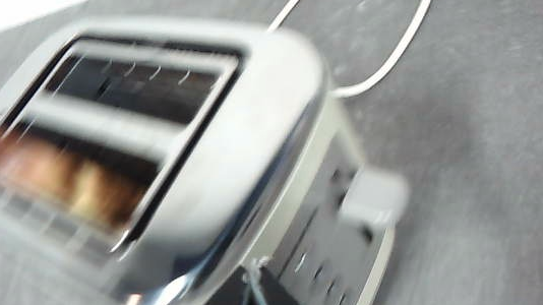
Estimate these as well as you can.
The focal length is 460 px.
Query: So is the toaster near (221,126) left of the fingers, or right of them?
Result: Left
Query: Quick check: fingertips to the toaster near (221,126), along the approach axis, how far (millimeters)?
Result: 90 mm
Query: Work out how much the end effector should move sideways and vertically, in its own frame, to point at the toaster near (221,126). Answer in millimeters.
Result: Left: 17 mm and up: 22 mm
